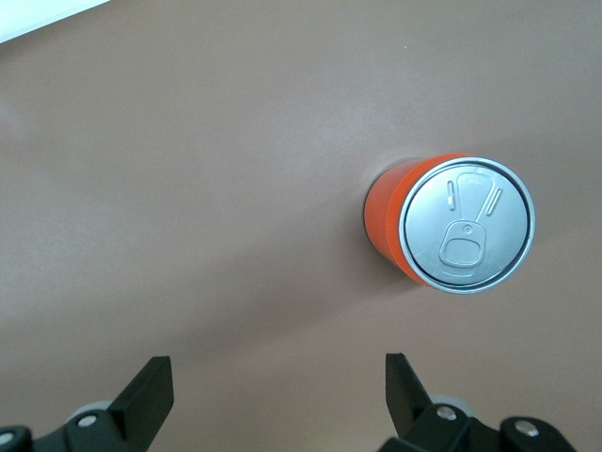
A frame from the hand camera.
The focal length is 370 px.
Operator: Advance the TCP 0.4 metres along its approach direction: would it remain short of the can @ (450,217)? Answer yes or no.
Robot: No
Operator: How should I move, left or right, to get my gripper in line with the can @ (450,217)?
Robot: Right
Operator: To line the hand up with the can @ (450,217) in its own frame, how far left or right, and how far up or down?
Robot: Right by 0.188 metres; up by 0.041 metres
